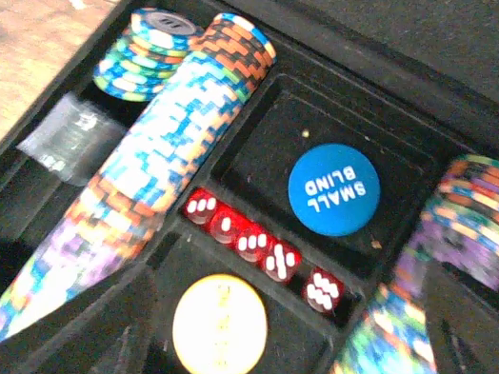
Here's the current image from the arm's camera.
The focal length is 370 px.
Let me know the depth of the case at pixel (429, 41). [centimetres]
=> roughly 16.6 centimetres
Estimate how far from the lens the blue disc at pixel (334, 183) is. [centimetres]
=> roughly 19.8 centimetres
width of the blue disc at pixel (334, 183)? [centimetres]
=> roughly 4.8 centimetres
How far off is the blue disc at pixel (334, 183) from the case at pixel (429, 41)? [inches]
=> roughly 3.3 inches
